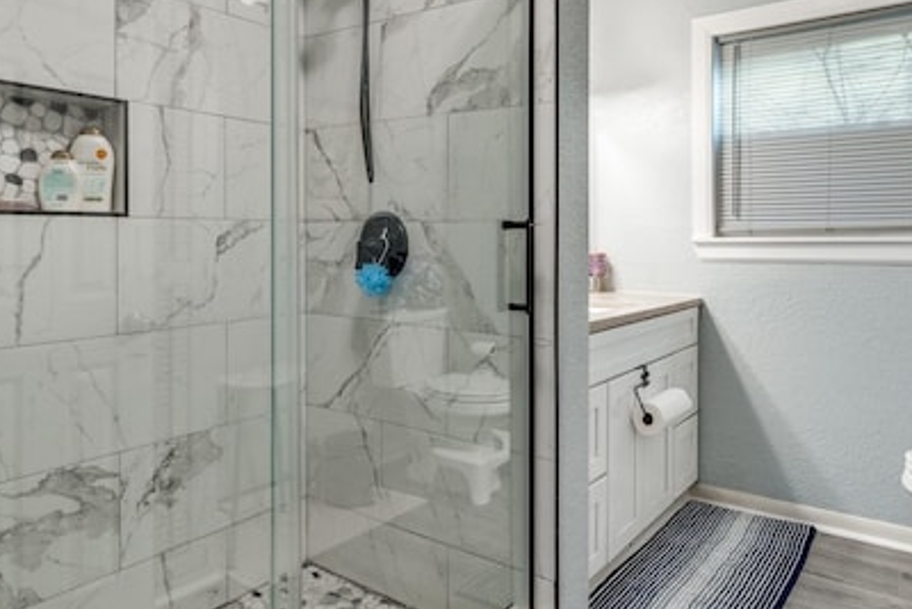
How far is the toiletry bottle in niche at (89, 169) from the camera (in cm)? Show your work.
Opposite edges: (88, 125), (104, 212)
Real size ≈ 21.7 cm
Apparent size = sqrt((104 - 88)^2 + (212 - 125)^2) = 88 px
Focal length ≈ 680 px
Depth = focal length * real size / apparent size = 680 * 21.7 / 88 = 167.7 cm
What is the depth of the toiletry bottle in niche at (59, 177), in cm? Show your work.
Opposite edges: (59, 150), (59, 212)
Real size ≈ 14.8 cm
Apparent size = 212 - 150 = 62 px
Depth = focal length * real size / apparent size = 680 * 14.8 / 62 = 162.3 cm
